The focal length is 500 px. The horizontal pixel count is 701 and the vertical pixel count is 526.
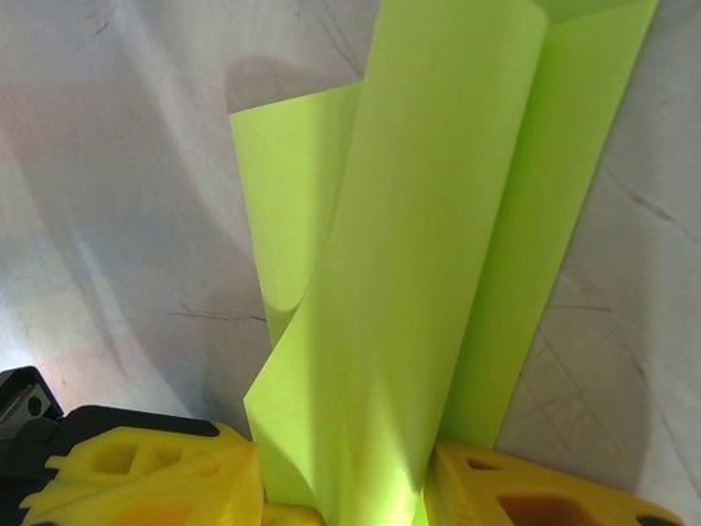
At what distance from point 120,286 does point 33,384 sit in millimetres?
41

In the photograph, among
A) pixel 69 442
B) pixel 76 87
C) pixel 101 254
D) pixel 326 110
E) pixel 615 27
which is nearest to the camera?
pixel 615 27

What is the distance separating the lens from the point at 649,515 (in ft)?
0.207

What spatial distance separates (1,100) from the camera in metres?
0.205

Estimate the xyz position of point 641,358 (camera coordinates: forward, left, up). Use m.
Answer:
(0.064, -0.037, -0.012)

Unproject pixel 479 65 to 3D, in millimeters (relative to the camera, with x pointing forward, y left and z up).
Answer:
(62, -15, 24)

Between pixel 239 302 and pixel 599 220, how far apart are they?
0.280ft

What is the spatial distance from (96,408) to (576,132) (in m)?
0.131

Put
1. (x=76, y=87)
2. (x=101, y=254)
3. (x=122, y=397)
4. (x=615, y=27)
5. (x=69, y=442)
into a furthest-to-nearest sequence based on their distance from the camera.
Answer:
(x=122, y=397)
(x=101, y=254)
(x=76, y=87)
(x=69, y=442)
(x=615, y=27)

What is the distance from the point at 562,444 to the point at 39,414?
0.152 m

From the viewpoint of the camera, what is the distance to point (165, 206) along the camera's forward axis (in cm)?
13.6

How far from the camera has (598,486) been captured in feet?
0.231

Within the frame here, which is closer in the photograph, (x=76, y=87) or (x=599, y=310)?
(x=599, y=310)

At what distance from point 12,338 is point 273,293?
306 mm

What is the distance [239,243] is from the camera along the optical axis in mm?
117

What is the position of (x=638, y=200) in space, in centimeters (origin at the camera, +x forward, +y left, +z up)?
(6.0, -3.4, 0.7)

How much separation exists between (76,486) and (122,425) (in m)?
0.021

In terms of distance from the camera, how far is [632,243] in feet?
0.201

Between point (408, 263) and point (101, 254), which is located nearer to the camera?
point (408, 263)

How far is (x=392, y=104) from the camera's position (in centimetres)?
7.0

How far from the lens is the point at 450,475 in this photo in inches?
2.96

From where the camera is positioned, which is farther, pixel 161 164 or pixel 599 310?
pixel 161 164

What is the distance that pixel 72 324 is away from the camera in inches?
8.87
